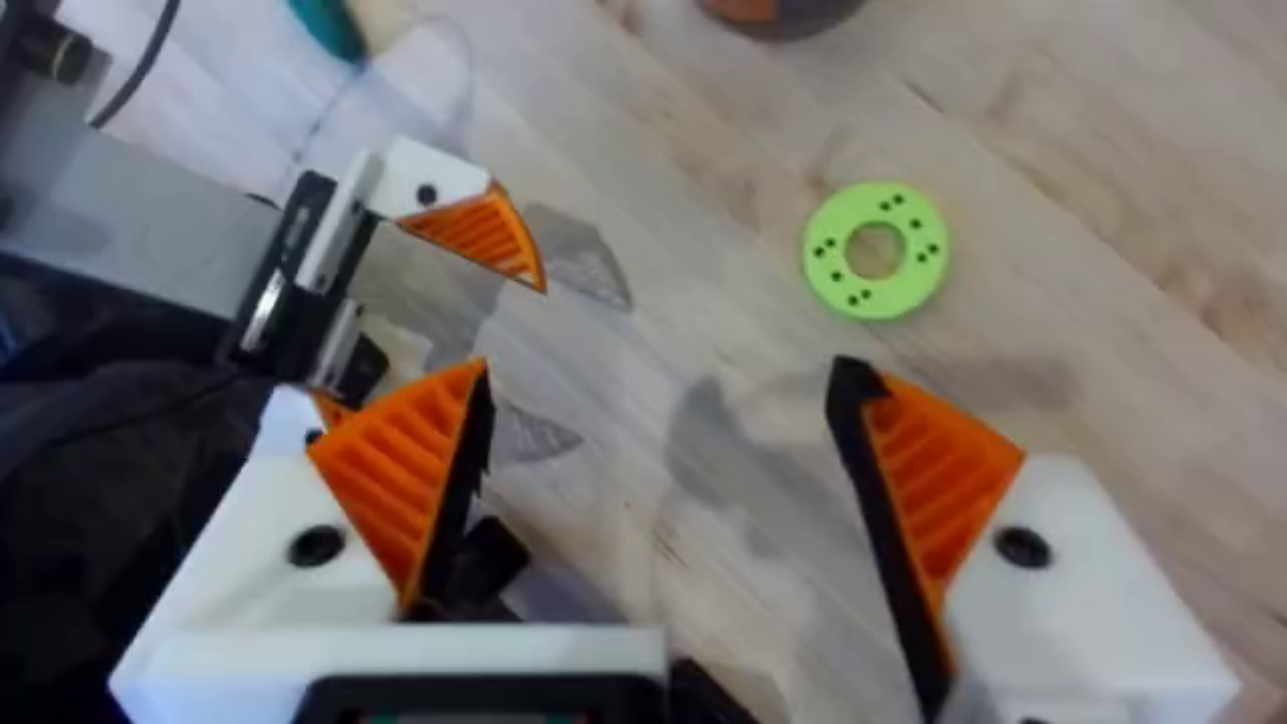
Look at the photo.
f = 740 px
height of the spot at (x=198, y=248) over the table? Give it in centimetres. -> 22.6 centimetres
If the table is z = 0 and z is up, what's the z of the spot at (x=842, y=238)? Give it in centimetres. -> 2.0 centimetres
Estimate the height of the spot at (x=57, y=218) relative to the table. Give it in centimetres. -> 27.1 centimetres
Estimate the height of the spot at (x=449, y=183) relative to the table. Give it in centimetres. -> 17.1 centimetres
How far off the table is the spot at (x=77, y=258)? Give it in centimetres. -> 26.3 centimetres
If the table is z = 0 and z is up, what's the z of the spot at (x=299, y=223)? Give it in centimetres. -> 19.7 centimetres
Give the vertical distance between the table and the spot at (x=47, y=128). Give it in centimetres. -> 28.1 centimetres
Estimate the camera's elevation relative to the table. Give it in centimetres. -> 50.0 centimetres
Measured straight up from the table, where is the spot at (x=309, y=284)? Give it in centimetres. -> 19.3 centimetres
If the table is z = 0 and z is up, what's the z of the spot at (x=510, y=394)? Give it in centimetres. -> 0.0 centimetres
